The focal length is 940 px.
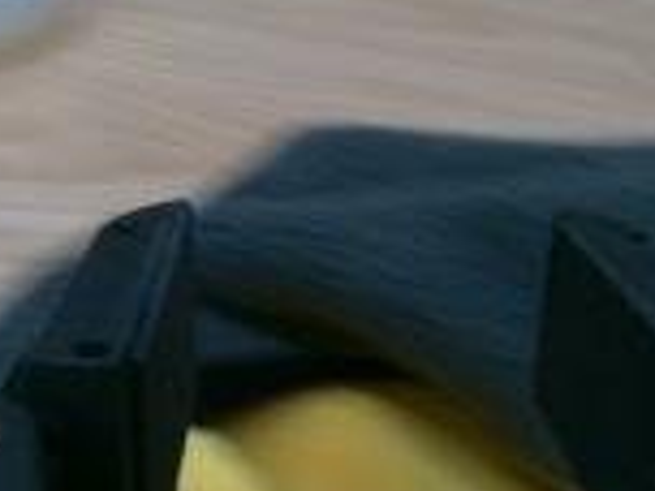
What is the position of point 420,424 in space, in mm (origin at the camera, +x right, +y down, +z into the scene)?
(18, 35, 182)

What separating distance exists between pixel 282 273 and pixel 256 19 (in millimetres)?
150

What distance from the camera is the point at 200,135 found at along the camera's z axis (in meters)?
0.259

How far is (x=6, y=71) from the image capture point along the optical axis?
0.274 meters

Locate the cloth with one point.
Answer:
(450, 269)

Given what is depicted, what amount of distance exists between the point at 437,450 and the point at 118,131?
13.2cm

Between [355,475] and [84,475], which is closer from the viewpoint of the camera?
[84,475]

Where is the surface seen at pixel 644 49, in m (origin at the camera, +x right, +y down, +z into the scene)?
(0.104, -0.064, 0.312)

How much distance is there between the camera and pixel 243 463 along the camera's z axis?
165 mm

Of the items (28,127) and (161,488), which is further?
(28,127)

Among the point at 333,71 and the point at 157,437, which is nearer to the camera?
the point at 157,437

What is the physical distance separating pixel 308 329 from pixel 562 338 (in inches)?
3.55

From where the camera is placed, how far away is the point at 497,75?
0.959 feet

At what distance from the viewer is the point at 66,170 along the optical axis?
0.245 metres

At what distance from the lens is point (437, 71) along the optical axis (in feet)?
0.959

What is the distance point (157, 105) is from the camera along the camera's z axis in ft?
0.878

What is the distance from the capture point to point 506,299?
0.179m
